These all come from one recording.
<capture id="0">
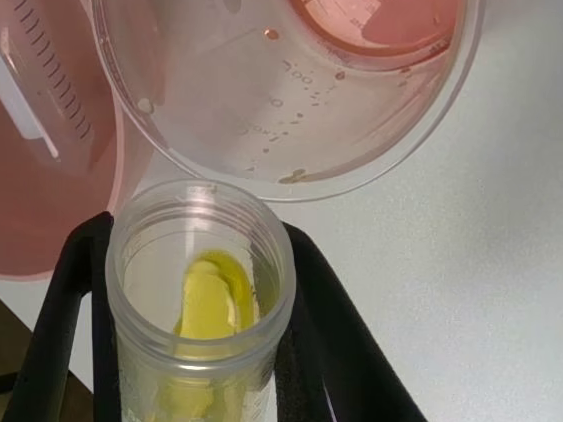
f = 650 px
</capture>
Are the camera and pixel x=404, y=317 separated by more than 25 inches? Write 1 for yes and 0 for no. 0
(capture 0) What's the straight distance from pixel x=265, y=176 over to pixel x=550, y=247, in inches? 5.3 inches
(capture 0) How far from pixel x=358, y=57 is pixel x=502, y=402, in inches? 5.9 inches
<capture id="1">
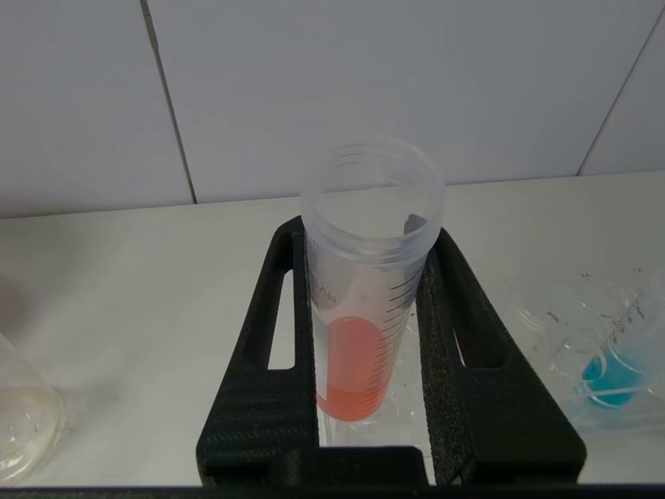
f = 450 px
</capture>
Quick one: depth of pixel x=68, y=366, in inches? 12.5 inches
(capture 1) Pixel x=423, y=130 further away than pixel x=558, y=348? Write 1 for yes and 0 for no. 1
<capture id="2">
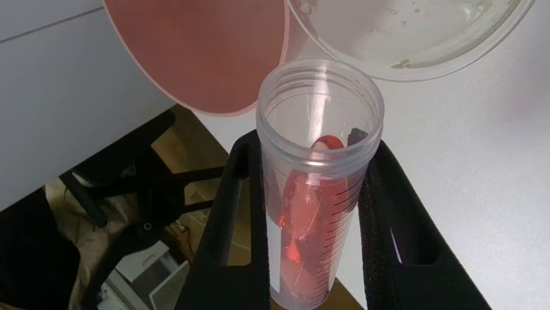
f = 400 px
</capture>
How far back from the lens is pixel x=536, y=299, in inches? 10.6 inches
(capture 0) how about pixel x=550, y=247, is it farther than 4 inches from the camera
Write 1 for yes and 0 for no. 1
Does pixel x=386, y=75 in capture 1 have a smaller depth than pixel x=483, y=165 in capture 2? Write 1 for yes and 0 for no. 0
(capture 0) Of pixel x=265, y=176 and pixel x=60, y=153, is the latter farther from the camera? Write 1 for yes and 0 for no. 1
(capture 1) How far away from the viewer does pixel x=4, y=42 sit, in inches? 12.2 inches
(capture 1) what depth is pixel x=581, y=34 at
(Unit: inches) 14.4 inches
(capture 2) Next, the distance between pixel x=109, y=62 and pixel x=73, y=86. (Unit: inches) 2.2 inches
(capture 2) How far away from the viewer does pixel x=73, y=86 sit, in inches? 19.4 inches
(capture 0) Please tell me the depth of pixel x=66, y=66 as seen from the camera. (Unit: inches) 9.8 inches
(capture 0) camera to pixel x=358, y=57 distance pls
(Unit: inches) 9.3 inches
